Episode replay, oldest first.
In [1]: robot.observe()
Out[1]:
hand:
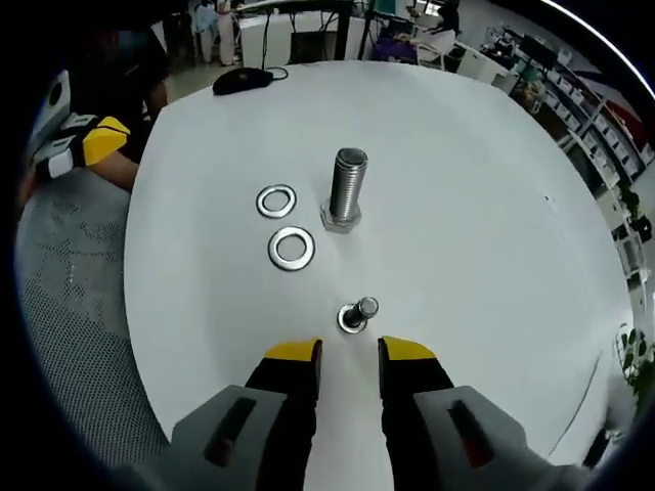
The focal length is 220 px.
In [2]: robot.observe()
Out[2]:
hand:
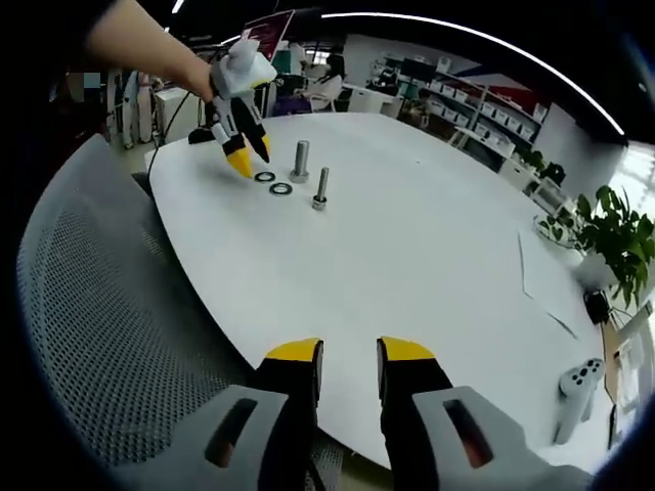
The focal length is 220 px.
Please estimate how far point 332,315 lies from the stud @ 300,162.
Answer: 241 millimeters
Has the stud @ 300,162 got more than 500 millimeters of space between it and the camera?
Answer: No
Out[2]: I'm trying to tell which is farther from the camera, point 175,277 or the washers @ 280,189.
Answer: The washers @ 280,189
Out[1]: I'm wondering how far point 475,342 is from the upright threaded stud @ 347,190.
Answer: 160 millimeters
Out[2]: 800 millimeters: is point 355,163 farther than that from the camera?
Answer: No
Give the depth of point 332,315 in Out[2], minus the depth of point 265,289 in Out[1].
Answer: 45 millimeters
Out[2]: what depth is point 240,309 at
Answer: 176 millimeters
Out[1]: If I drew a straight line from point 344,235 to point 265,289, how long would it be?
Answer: 75 millimeters
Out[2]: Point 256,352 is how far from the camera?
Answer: 152 millimeters
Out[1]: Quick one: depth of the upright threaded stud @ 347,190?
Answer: 137 millimeters
